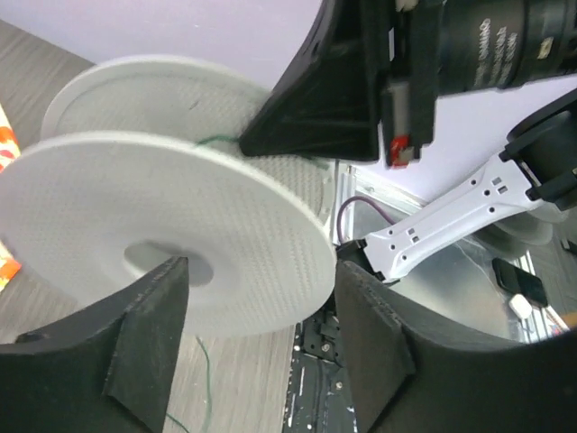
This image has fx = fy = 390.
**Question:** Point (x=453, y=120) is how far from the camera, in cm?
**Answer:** It's about 71.7 centimetres away.

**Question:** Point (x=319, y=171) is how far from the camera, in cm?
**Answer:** It's about 24.5 centimetres away.

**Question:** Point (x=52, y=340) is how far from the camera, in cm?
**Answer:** It's about 6.8 centimetres away.

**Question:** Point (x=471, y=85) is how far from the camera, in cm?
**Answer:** It's about 17.3 centimetres away.

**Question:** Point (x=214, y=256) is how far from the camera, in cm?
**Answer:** It's about 21.5 centimetres away.

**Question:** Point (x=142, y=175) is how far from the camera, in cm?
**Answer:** It's about 17.0 centimetres away.

